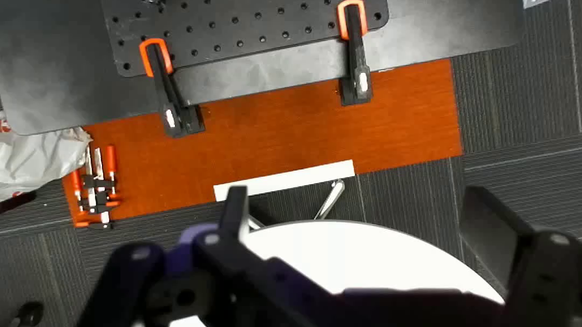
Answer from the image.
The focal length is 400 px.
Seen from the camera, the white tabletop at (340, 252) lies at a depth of 19.5 inches.
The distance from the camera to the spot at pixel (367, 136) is 46.5 inches.
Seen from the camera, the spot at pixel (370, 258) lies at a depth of 19.7 inches.
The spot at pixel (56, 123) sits 20.1 inches from the camera.
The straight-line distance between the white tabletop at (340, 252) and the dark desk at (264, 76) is 9.3 inches.
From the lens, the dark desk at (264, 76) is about 19.0 inches away.
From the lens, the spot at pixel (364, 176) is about 48.3 inches away.
